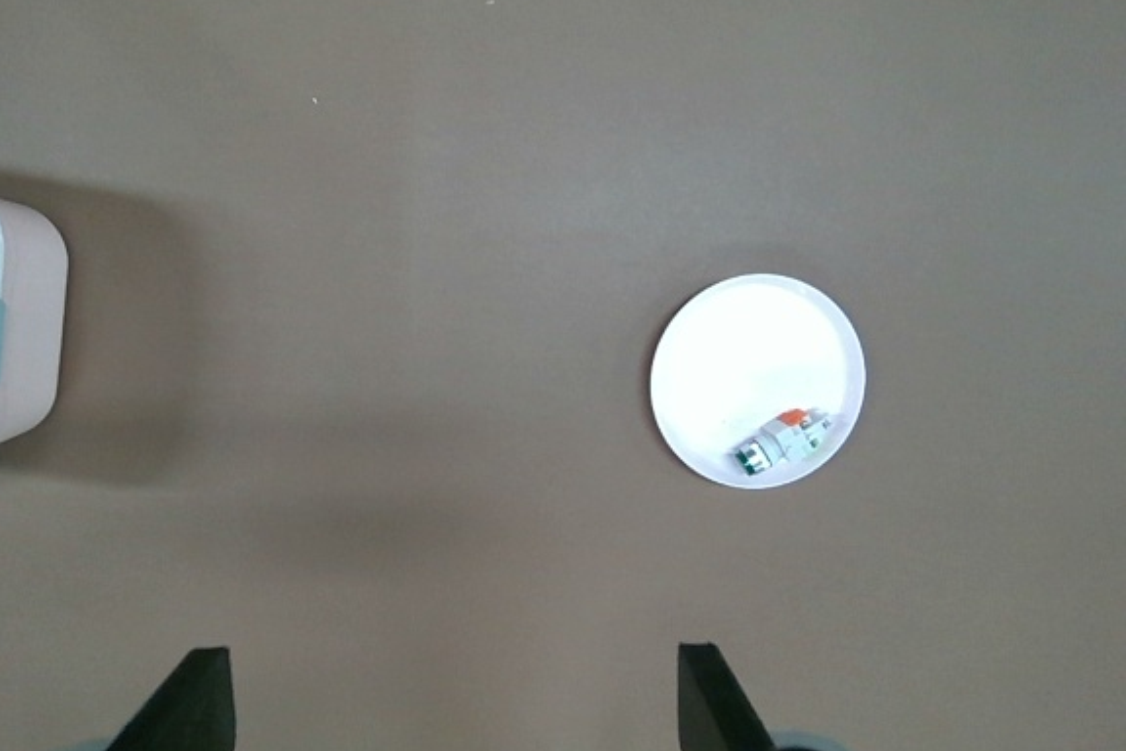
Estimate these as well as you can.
The white plate at (759,347) measures 18.4 cm across.
